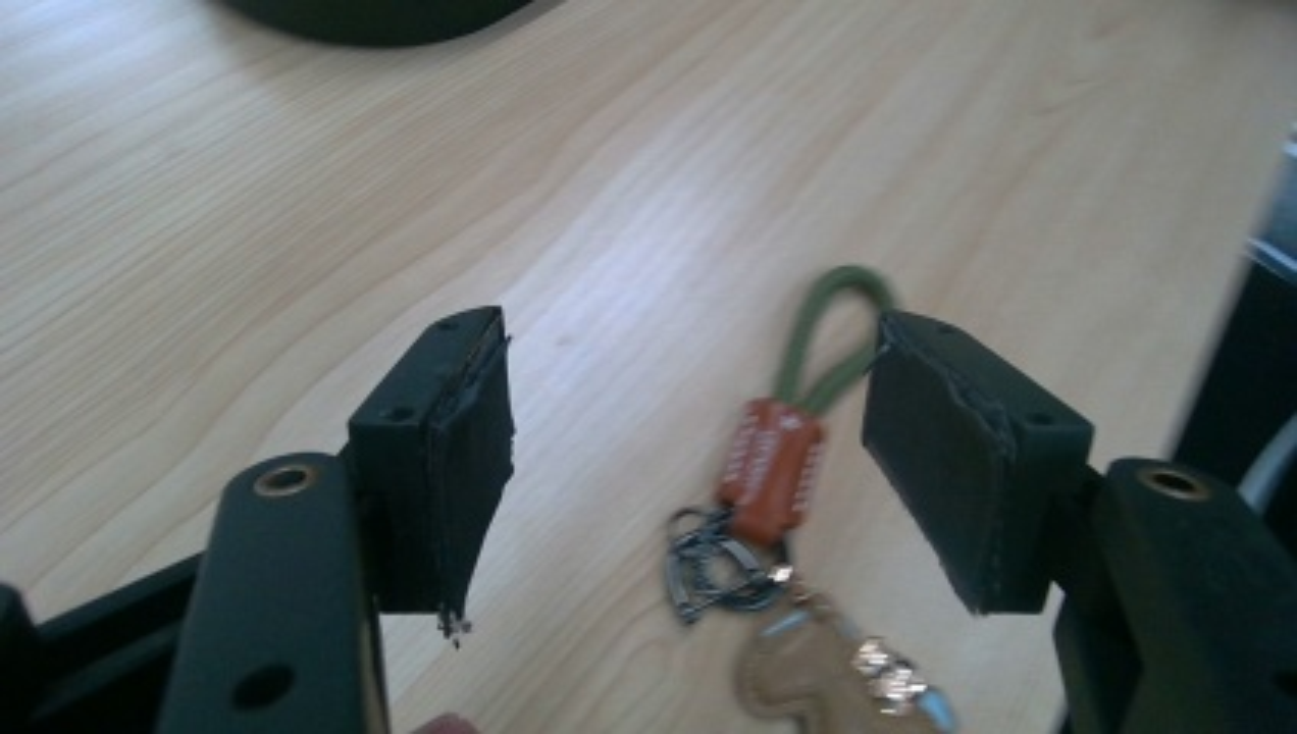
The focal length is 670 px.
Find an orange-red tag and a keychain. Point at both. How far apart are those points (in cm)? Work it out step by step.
Orange-red tag: at (769, 481), depth ≈ 18.9 cm
Keychain: at (821, 674), depth ≈ 17.4 cm
Gap in the image plane ≈ 5.0 cm
Depth gap = 18.9 - 17.4 = 1.5 cm
Distance = √(gap in the image plane² + depth gap²) = √(5.0² + 1.5²) = 5.2 cm
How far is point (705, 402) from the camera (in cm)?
20.6
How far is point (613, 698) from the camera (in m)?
0.17
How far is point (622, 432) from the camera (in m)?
0.20
